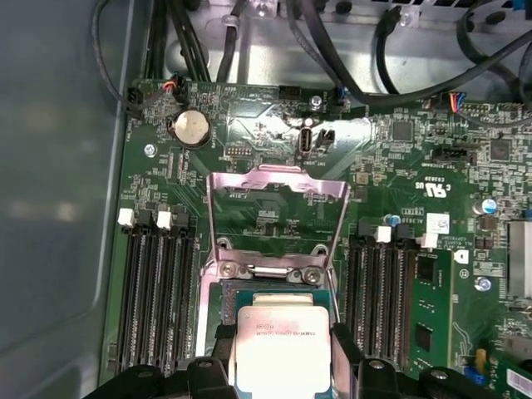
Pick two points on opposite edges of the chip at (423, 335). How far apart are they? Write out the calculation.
Real size ≈ 1.1 cm
Endpoints: (423, 326), (423, 349)
Apparent size = 349 - 326 = 23 px
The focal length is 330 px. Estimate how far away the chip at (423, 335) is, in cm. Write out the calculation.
Distance from the camera = focal length · real size / apparent size = 330 · 1.1 / 23 = 15.8 cm
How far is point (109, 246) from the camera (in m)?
0.184
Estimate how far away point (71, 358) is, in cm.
15.9
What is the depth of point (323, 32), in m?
0.143
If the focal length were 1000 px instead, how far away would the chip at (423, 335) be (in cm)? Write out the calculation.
Distance from the camera = focal length · real size / apparent size = 1000 · 1.1 / 23 = 47.8 cm
